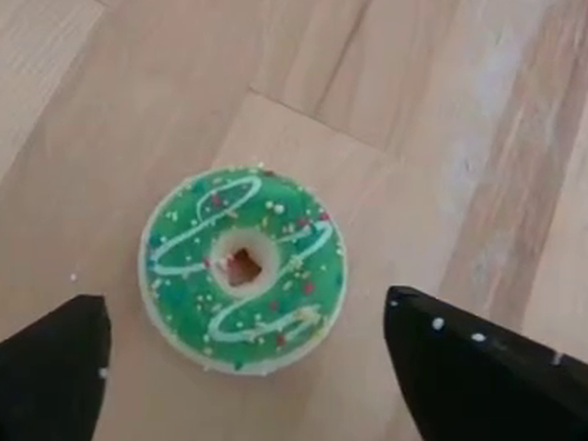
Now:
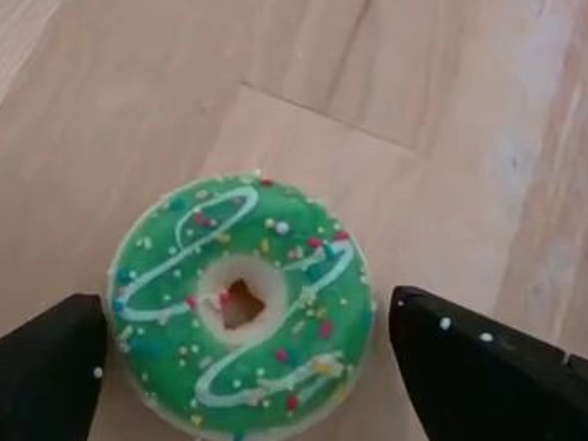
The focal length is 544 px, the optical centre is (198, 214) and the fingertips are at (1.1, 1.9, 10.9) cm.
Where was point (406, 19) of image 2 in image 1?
[387, 42]
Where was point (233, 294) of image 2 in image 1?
[237, 259]
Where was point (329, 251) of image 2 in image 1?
[314, 228]
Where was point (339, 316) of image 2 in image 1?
[319, 278]
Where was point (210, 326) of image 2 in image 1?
[220, 282]
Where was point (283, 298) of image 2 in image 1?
[276, 263]
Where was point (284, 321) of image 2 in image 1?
[277, 280]
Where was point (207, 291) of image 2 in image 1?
[218, 256]
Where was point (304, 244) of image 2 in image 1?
[295, 222]
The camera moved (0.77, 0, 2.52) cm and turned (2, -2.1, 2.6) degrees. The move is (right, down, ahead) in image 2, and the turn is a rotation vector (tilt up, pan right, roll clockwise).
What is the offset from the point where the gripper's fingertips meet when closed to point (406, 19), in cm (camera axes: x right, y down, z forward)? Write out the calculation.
Same point in image 1: (387, 42)
Lens distortion: small
Without the rotation = (387, 42) rotated by (-2, 2.1, -2.6) degrees = (400, 52)
Shift in y = 52 − 19 = 33 px
Pixels from centre = 52 − 214 = -162 px
Depth = (focal length × move down − pixels from centre × move ahead) / shift = (544 × 0 − (-162) × 2.52) / 33 = (0 − (-408.24)) / 33 = 408.24 / 33 = 12.4 cm
Right of the camera = (x − centre x) × depth / focal length = (406 − 198) × 12.4 / 544 = 4.7 cm
Down from the camera = (y − centre y) × depth / focal length = (19 − 214) × 12.4 / 544 = -4.4 cm
Offset = (right, down, depth) − fingertips = (4.7, -4.4, 12.4) − (1.1, 1.9, 10.9) = (3.6, -6.3, 1.5) cm
Is that point where the fingertips would close? no
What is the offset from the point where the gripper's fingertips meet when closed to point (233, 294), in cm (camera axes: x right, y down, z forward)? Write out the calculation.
Same point in image 1: (237, 259)
Lens distortion: small
Without the rotation = (237, 259) rotated by (-2, 2.1, -2.6) degrees = (260, 276)
Shift in x = 260 − 233 = 27 px
Pixels from centre = 260 − 198 = 62 px
Depth = (focal length × move right − pixels from centre × move ahead) / shift = (544 × 0.77 − 62 × 2.52) / 27 = (418.88 − 156.24) / 27 = 262.64 / 27 = 9.7 cm
Right of the camera = (x − centre x) × depth / focal length = (233 − 198) × 9.7 / 544 = 0.6 cm
Down from the camera = (y − centre y) × depth / focal length = (294 − 214) × 9.7 / 544 = 1.4 cm
Offset = (right, down, depth) − fingertips = (0.6, 1.4, 9.7) − (1.1, 1.9, 10.9) = (-0.5, -0.5, -1.2) cm
Is that point where the fingertips would close? yes
